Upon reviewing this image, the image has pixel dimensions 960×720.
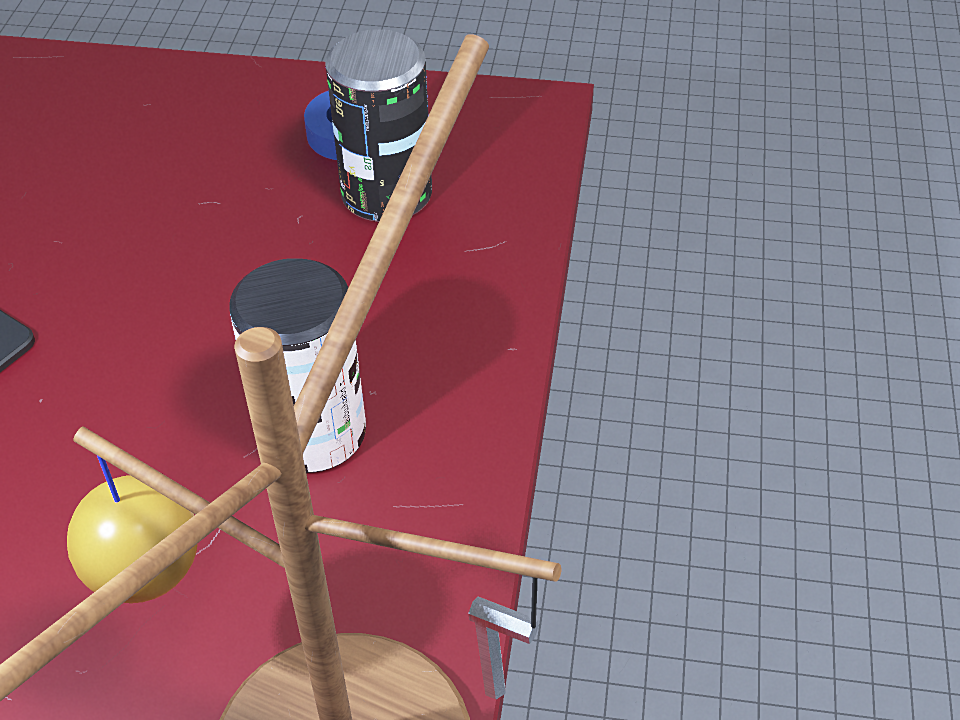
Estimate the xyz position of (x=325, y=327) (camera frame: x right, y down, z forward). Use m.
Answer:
(-0.083, -0.017, 0.698)

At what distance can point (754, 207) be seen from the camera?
1.906 m

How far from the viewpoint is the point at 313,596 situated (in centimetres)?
53.1

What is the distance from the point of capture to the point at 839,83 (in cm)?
210.0

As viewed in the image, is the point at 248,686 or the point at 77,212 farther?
the point at 77,212

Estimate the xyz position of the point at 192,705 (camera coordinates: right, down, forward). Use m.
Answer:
(-0.151, 0.181, 0.683)

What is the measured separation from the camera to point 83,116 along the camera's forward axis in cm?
101.3

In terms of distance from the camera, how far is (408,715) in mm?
663

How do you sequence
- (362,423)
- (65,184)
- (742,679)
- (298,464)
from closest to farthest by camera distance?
(298,464) < (362,423) < (65,184) < (742,679)

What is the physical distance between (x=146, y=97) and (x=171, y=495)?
0.581m

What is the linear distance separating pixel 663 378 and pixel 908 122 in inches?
26.63

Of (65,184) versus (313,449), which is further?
(65,184)

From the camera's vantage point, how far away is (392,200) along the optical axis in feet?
1.632

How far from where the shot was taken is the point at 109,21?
2.239m

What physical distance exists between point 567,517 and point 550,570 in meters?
1.115

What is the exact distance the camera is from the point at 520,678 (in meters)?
1.410

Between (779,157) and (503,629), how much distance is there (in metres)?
1.616
